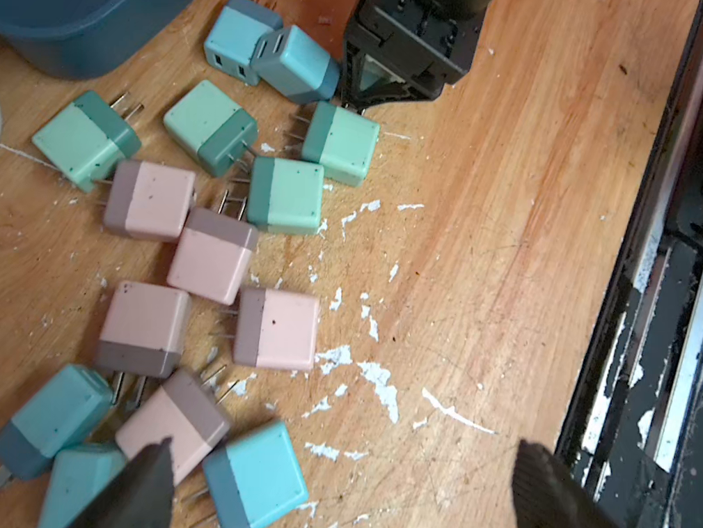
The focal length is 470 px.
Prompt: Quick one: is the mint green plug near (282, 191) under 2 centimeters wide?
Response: No.

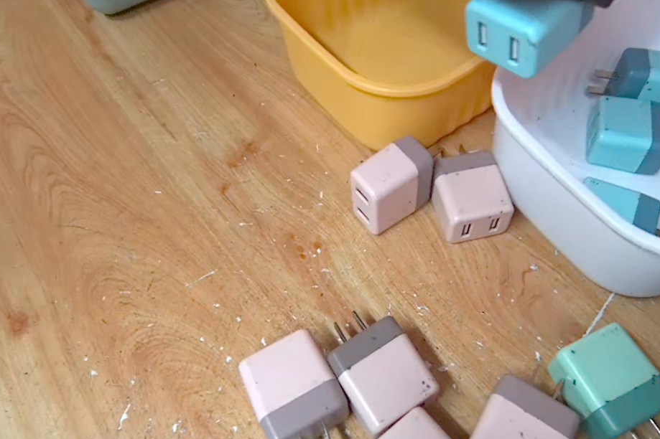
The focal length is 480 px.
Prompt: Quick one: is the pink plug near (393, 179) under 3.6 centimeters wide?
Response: No.

